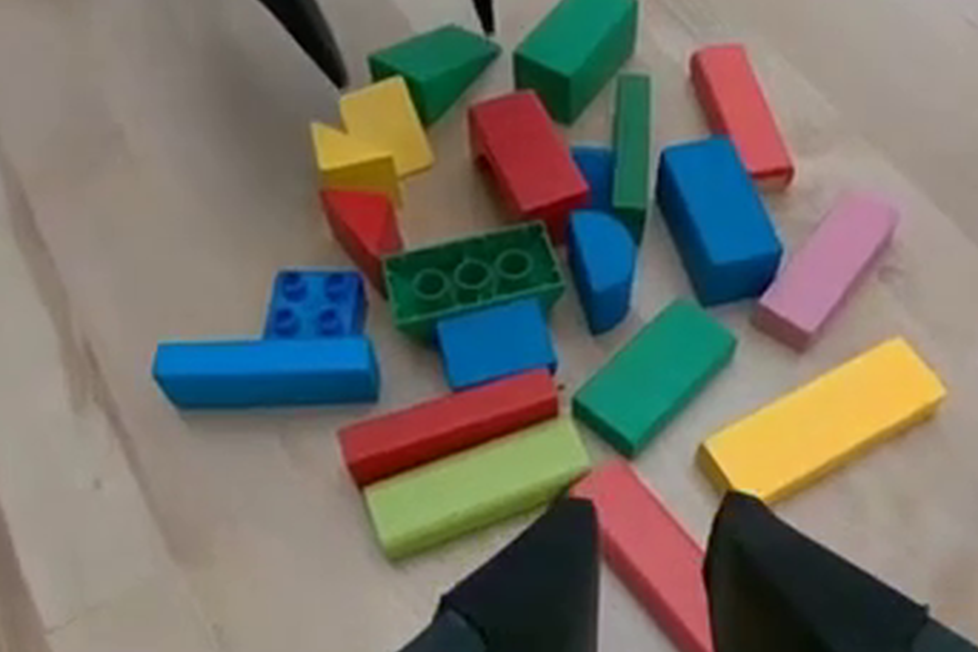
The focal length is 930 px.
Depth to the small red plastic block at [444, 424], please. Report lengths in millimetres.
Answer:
315 mm.
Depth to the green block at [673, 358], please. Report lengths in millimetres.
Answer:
343 mm.
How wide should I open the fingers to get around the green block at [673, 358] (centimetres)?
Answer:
3.1 cm.
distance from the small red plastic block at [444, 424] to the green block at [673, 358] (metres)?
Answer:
0.088 m.
